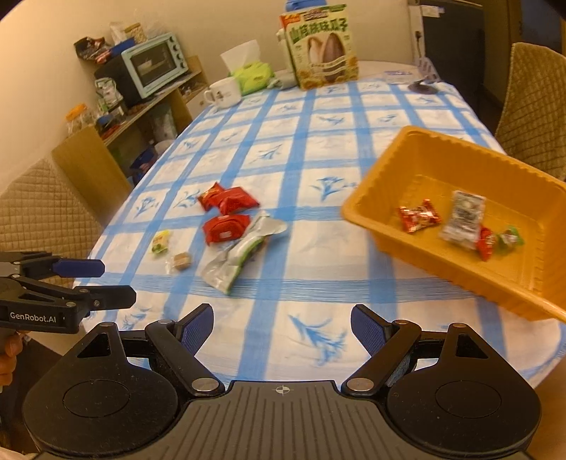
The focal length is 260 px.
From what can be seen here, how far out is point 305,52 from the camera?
584 millimetres

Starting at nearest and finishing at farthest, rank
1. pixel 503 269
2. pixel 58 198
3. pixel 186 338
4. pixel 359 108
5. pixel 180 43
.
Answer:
pixel 186 338 → pixel 503 269 → pixel 359 108 → pixel 58 198 → pixel 180 43

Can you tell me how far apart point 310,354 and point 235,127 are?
556 millimetres

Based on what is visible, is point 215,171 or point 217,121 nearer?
point 215,171

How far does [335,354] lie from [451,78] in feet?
3.935

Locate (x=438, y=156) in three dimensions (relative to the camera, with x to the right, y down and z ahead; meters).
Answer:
(0.220, -0.124, 0.312)

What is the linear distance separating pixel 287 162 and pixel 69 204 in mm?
969

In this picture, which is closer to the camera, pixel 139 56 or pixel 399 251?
pixel 399 251

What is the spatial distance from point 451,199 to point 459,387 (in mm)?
333

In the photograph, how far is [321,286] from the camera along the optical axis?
10.88 inches

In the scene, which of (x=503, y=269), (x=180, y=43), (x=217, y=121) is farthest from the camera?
(x=180, y=43)

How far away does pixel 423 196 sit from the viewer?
1.044 feet

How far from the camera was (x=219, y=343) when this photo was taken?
26.1cm

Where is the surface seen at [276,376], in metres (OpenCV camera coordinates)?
(-0.005, 0.122, 0.226)

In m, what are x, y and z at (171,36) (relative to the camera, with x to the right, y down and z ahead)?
(-0.640, -1.203, 1.081)

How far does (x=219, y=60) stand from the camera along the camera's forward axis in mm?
1275

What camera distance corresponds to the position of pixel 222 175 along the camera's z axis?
0.468m

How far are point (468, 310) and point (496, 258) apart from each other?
0.084 m

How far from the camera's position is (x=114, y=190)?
37.82 inches

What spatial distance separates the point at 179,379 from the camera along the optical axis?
5.8 centimetres

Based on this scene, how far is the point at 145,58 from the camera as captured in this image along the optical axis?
3.276 feet

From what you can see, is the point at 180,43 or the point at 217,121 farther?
the point at 180,43

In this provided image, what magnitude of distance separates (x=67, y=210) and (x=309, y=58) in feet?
3.449
